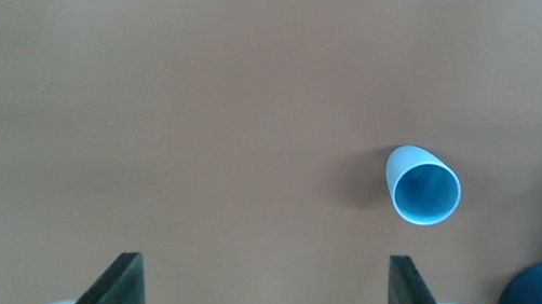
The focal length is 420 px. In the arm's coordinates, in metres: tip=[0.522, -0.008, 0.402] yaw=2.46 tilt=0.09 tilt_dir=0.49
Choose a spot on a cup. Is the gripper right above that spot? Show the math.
Cup: pixel (423, 187)
Spot straight below the gripper: (297, 97)
Error right in the image ≈ 0.166 m
Error up in the image ≈ -0.116 m
Image right, in the arm's axes = (cos(yaw), sin(yaw)) = (cos(2.46), sin(2.46)) = (-0.777, 0.630)
Image up, in the arm's axes = (-sin(yaw), cos(yaw)) = (-0.630, -0.777)
Move = error right * image right + error up * image up = 0.166 * (-0.777, 0.630) + (-0.116) * (-0.630, -0.777) = (-0.056, 0.195) m
Goal = tip + move = (0.522, -0.008) + (-0.056, 0.195) = (0.466, 0.187) m
Length of the move = sqrt((-0.056)^2 + 0.195^2) = 0.203 m
Lined up (within 0.02 m)? 0.203 >= 0.02, so no
